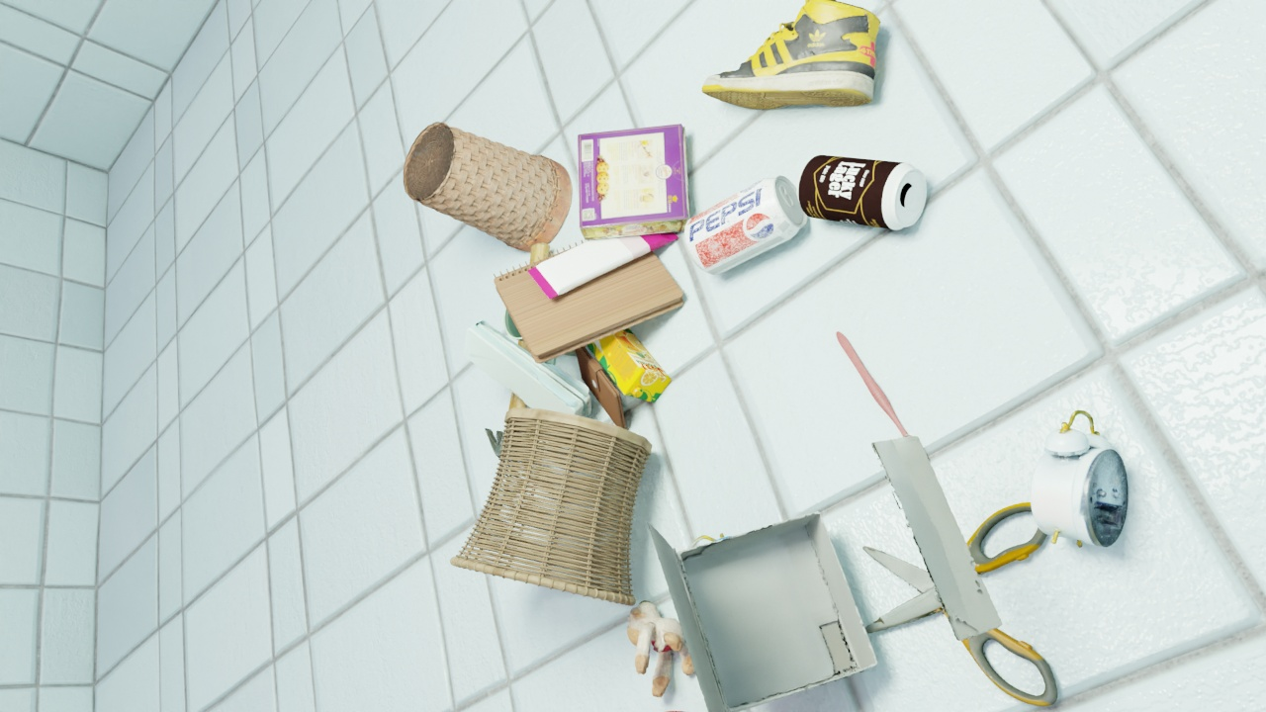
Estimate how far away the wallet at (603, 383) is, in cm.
121.4
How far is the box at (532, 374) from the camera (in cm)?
124.8
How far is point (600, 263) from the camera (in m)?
1.206
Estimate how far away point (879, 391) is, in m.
0.956
